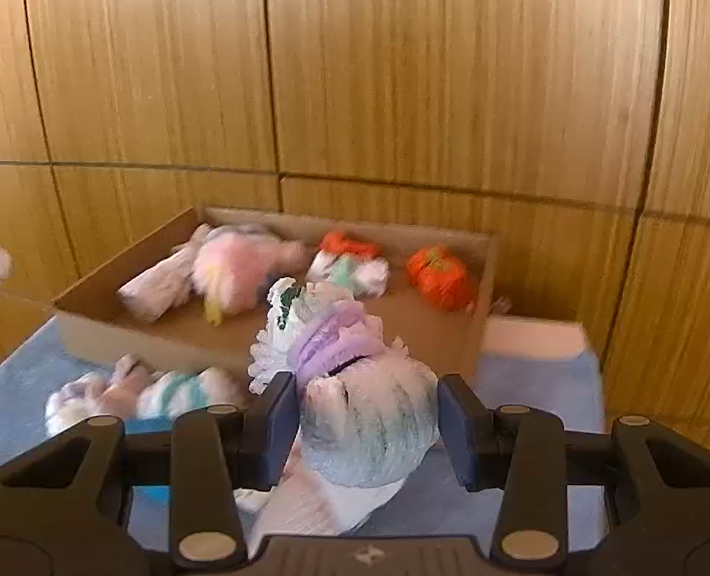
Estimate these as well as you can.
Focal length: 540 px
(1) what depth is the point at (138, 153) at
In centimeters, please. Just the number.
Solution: 55.5
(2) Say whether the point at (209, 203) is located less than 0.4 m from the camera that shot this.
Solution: No.
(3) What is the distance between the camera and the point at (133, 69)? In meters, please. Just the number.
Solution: 0.504
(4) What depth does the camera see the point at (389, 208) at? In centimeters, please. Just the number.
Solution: 49.2
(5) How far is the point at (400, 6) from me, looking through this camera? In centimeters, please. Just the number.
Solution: 39.7
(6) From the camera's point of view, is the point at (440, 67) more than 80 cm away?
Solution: No.
